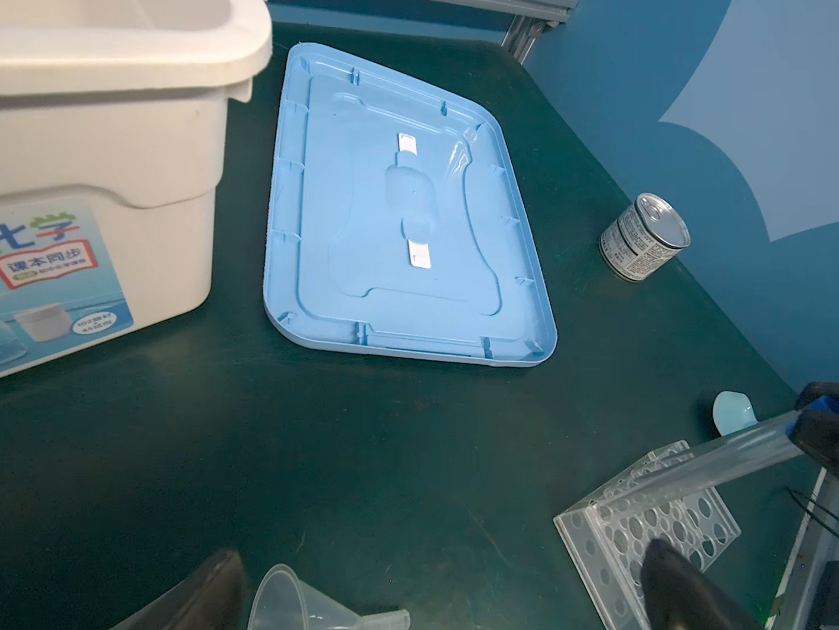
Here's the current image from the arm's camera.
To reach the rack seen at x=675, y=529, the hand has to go right.
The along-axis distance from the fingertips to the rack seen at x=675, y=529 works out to 13.6 cm.
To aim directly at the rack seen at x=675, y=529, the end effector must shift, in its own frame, down.
